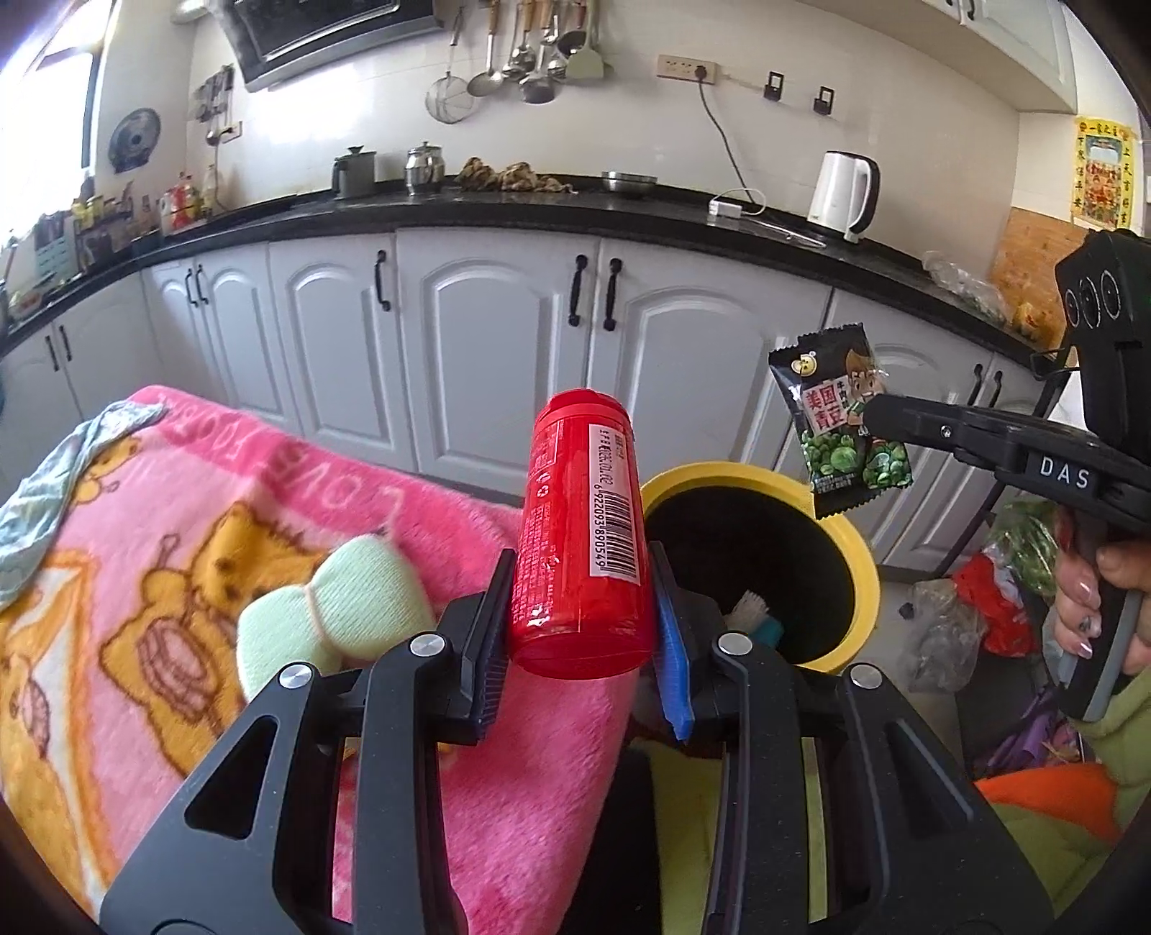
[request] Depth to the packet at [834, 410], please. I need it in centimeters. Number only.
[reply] 16.6
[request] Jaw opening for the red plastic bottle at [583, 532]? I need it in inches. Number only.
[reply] 1.2
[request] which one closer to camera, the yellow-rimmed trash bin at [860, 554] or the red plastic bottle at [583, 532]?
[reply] red plastic bottle
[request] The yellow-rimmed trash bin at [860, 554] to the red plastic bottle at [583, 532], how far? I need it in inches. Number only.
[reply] 16.7
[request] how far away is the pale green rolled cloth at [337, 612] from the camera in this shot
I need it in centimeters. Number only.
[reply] 20.1
